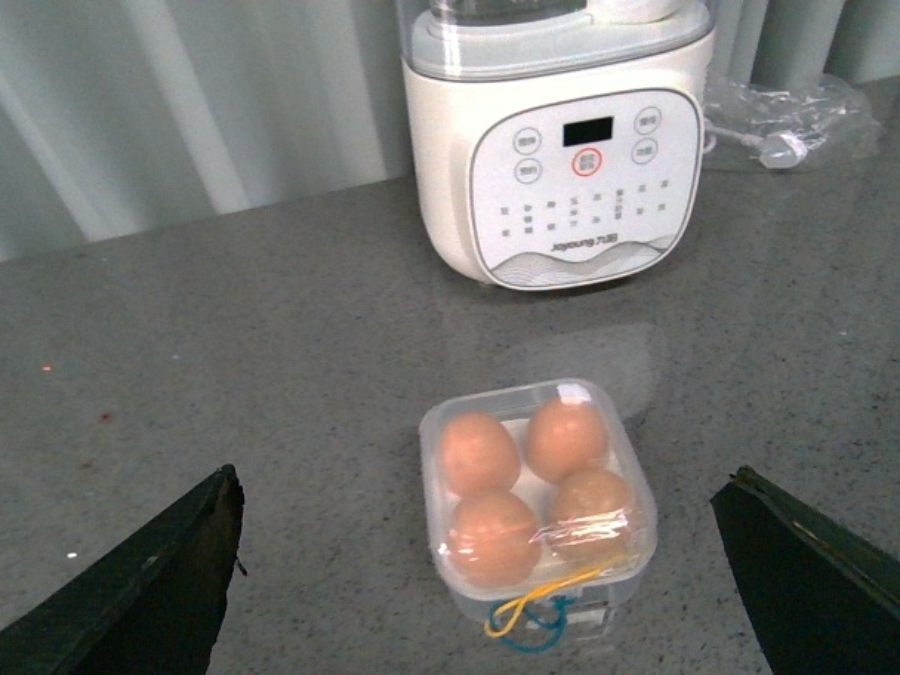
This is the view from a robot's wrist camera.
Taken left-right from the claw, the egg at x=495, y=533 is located 2.1 cm to the right.
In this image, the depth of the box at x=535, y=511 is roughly 27.1 cm.
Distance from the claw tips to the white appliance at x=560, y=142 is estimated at 32.1 cm.
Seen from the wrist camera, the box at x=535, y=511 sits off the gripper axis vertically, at 12.5 cm down.
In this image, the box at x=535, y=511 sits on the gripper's right.
